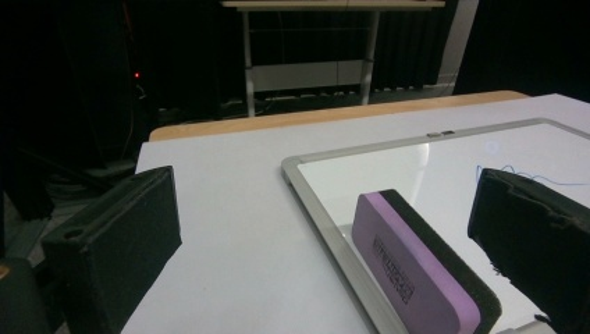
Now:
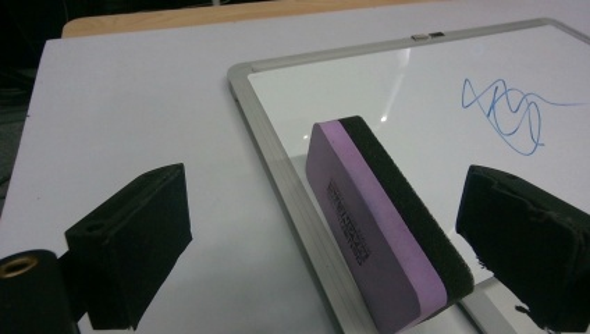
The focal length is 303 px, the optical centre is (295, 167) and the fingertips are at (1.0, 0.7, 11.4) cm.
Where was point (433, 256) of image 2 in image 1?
[464, 284]
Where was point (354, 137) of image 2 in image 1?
[391, 202]
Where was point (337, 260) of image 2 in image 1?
[385, 305]
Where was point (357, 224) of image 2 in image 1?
[401, 267]
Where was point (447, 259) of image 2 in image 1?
[476, 286]
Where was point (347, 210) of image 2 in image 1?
[391, 258]
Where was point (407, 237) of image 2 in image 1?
[441, 270]
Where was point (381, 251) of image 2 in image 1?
[423, 283]
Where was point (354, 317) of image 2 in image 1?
out of view
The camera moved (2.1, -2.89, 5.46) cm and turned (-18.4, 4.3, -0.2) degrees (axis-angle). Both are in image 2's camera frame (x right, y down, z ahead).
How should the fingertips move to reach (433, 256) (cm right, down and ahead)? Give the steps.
In image 1: (464, 284)
Lens distortion: small
Without the rotation = (464, 284) rotated by (18.4, -4.3, 0.2) degrees = (425, 180)
Parallax in y = 180 - 256 = -76 px
Pixels from centre = 180 - 167 = 13 px
Depth = (focal length * move down - pixels from centre * move ahead) / parallax = (303 * (-2.89) - 13 * 5.46) / (-76) = (-875.67 - 70.98) / (-76) = -946.65 / (-76) = 12.5 cm
Right of the camera = (x - centre x) * depth / focal length = (433 - 295) * 12.5 / 303 = 5.7 cm
Down from the camera = (y - centre y) * depth / focal length = (256 - 167) * 12.5 / 303 = 3.7 cm
Offset = (right, down, depth) - fingertips = (5.7, 3.7, 12.5) - (1.0, 0.7, 11.4) = (4.7, 3.0, 1.1) cm
If I closed now, would that point be between the fingertips? no
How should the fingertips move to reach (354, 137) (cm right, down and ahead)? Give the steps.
In image 1: (391, 202)
Lens distortion: small
Without the rotation = (391, 202) rotated by (18.4, -4.3, 0.2) degrees = (368, 104)
Parallax in y = 104 - 137 = -33 px
Pixels from centre = 104 - 167 = -63 px
Depth = (focal length * move down - pixels from centre * move ahead) / parallax = (303 * (-2.89) - (-63) * 5.46) / (-33) = (-875.67 - (-343.98)) / (-33) = -531.69 / (-33) = 16.1 cm
Right of the camera = (x - centre x) * depth / focal length = (354 - 295) * 16.1 / 303 = 3.1 cm
Down from the camera = (y - centre y) * depth / focal length = (137 - 167) * 16.1 / 303 = -1.6 cm
Offset = (right, down, depth) - fingertips = (3.1, -1.6, 16.1) - (1.0, 0.7, 11.4) = (2.1, -2.3, 4.7) cm
If I closed now, would that point be between the fingertips? no
